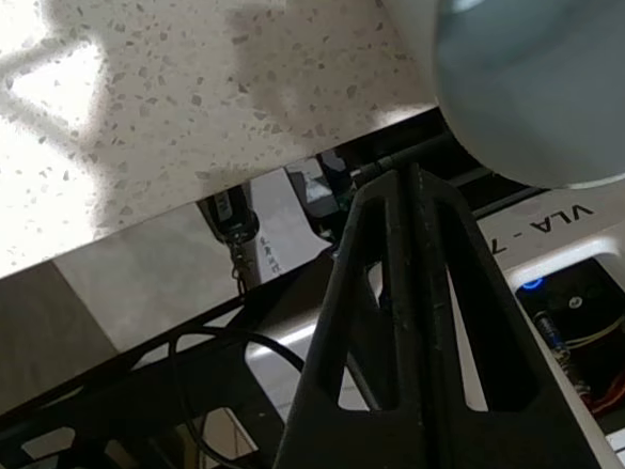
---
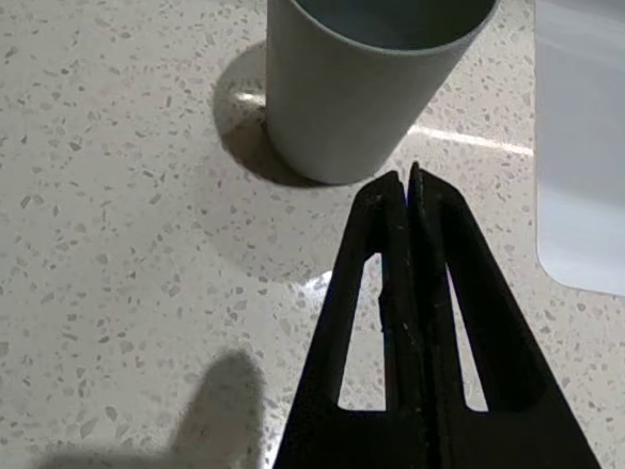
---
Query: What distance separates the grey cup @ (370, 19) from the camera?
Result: approx. 0.281 m
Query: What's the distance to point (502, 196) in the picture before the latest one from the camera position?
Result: approx. 0.416 m
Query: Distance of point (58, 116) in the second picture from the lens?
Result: approx. 0.303 m
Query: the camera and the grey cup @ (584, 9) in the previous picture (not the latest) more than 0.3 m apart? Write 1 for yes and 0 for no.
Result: 0
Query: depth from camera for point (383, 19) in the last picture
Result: approx. 0.279 m
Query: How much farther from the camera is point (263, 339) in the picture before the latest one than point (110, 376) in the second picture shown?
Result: 0.130 m
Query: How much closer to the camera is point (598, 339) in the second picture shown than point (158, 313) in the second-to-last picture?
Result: 1.110 m
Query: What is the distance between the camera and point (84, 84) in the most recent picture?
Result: approx. 0.311 m
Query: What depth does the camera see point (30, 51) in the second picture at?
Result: approx. 0.313 m
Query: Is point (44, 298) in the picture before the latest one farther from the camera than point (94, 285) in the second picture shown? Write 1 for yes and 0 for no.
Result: 1
